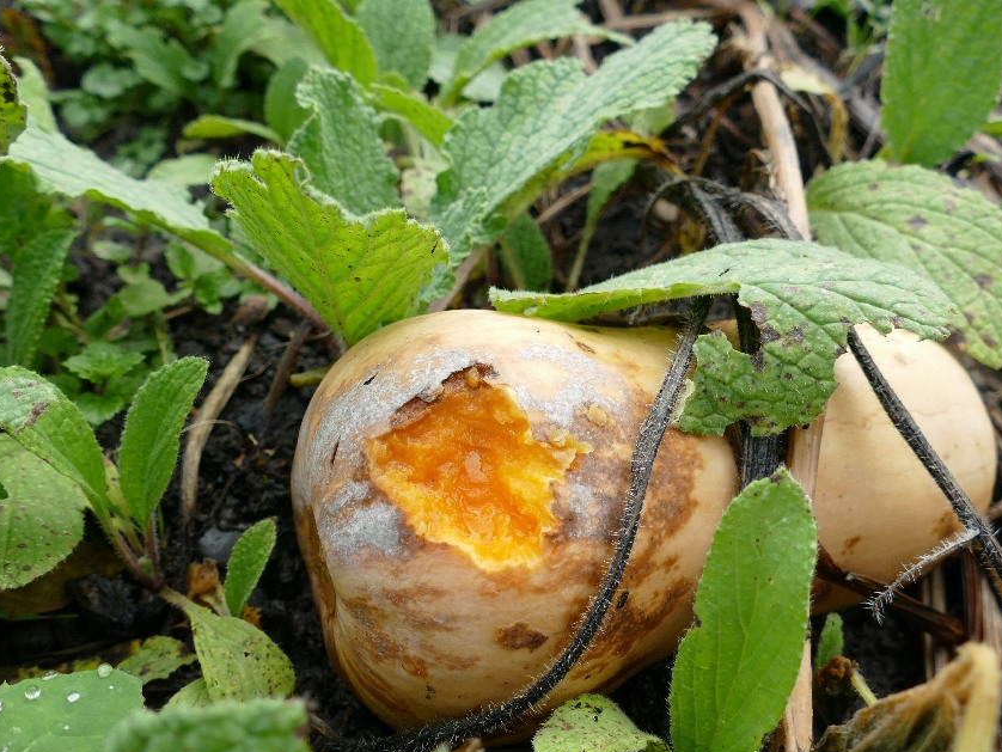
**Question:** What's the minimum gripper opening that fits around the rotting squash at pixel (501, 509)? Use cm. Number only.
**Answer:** 11.2

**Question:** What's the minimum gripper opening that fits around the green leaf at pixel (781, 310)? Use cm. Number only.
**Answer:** 5.5

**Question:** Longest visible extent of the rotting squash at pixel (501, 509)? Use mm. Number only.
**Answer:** 193

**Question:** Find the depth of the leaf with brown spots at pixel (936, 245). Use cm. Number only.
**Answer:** 43.4

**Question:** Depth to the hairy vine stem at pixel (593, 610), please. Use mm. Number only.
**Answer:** 331

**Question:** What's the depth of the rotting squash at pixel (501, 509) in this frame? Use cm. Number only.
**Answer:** 34.0

